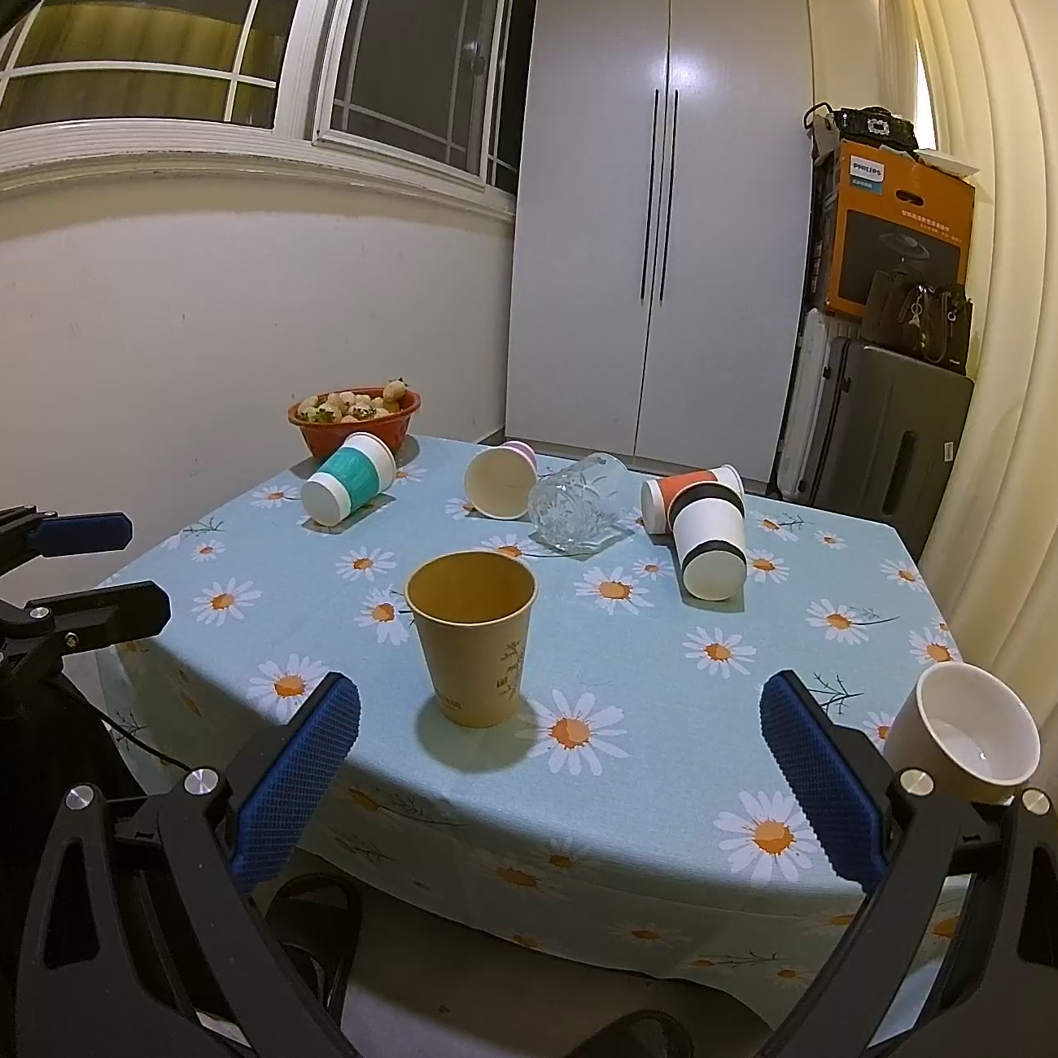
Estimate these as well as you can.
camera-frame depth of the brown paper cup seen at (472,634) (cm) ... 23.5
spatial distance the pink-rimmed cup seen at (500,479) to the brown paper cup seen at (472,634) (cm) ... 28.6
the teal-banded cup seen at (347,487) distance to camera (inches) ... 18.4
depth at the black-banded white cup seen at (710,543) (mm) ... 388
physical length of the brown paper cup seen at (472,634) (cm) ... 10.4
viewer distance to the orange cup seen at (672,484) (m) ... 0.481
